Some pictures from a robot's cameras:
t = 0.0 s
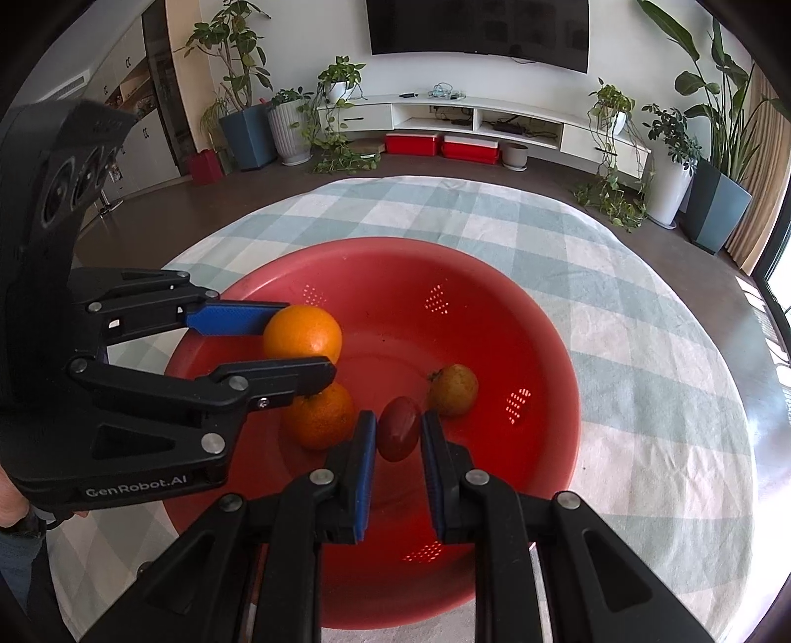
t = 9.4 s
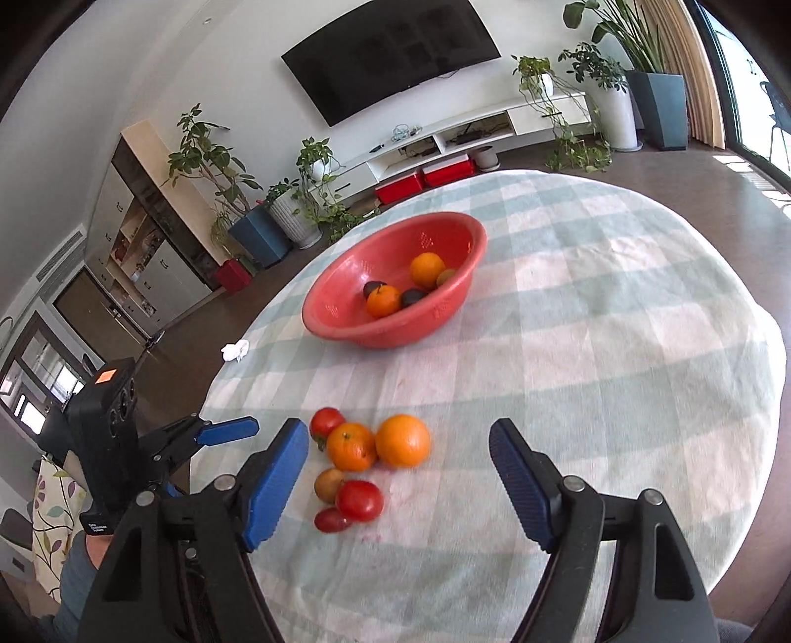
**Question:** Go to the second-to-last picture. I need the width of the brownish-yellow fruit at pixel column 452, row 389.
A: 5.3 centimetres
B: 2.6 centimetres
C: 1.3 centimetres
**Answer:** B

